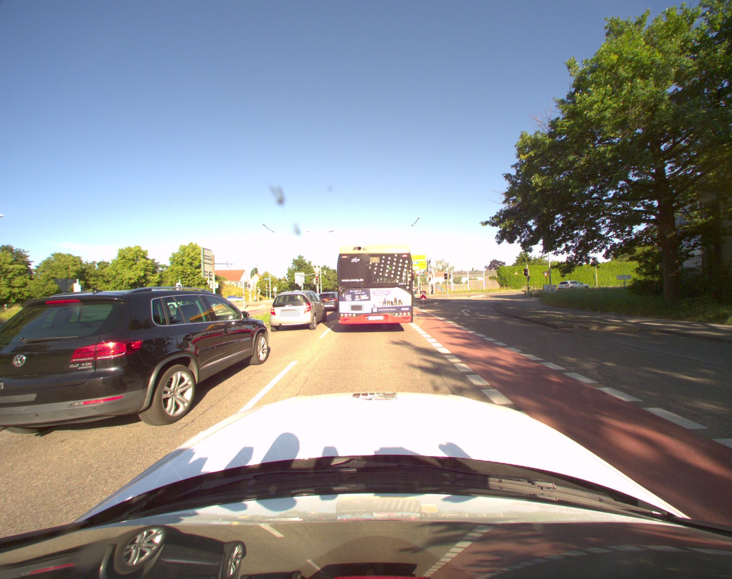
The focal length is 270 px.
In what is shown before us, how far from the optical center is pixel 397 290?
30.3 feet

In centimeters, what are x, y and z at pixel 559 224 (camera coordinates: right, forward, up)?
(1078, 1564, 355)

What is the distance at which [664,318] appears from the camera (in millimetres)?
9918

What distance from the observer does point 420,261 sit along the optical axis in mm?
30765

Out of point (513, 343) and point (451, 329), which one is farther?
point (451, 329)

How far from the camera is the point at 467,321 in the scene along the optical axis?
1253 centimetres

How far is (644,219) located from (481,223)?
22.8ft

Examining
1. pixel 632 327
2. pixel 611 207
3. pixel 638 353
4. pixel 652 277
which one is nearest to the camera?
pixel 638 353

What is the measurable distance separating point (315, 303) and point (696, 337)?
11.7 meters

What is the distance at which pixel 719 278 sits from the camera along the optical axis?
1129cm

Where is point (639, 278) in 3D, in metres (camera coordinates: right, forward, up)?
(14.09, 14.39, 0.46)

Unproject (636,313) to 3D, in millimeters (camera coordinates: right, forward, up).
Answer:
(11063, 11412, -1034)

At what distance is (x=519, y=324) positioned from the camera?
37.2 ft

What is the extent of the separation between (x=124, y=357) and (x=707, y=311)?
15.3 metres

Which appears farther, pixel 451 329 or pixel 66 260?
pixel 66 260

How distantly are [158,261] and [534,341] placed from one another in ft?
273

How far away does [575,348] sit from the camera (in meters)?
6.75

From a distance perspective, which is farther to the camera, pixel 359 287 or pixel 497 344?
pixel 359 287

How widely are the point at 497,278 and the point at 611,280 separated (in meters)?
27.2

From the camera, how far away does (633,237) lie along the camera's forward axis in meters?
15.9

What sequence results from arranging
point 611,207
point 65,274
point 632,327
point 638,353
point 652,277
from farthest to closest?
point 65,274 → point 652,277 → point 611,207 → point 632,327 → point 638,353

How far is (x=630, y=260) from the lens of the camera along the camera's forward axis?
15896 mm

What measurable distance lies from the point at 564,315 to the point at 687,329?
427cm
